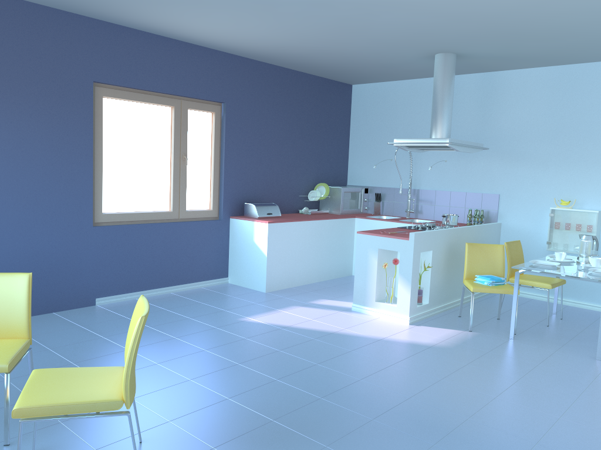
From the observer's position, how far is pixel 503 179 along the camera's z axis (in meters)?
5.88

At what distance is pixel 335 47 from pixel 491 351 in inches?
123

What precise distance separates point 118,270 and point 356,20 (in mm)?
3036

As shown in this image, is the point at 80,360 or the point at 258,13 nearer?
the point at 80,360

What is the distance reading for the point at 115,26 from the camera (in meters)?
4.57

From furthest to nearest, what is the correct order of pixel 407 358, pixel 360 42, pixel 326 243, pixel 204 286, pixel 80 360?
pixel 326 243, pixel 204 286, pixel 360 42, pixel 407 358, pixel 80 360

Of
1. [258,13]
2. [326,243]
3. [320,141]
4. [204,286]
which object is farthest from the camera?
[320,141]

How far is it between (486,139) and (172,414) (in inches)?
187

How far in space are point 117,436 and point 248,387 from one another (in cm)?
84

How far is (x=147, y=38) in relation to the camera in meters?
4.81

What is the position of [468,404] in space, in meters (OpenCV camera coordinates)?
(0.96, 1.03, 2.98)

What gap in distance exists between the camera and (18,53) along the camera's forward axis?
4.01 metres

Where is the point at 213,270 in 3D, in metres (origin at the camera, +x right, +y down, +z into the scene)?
(-0.95, 0.50, 5.67)

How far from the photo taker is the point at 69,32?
4278 millimetres

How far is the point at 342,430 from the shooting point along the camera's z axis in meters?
2.61

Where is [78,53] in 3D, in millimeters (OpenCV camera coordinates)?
(-1856, -1439, 4347)

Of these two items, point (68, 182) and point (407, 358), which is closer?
point (407, 358)

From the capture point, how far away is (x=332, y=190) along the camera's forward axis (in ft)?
22.0

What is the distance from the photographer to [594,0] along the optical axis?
3.47m

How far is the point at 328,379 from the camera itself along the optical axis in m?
3.24

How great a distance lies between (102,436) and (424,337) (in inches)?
102

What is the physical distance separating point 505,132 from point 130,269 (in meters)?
4.27

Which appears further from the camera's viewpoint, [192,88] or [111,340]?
[192,88]
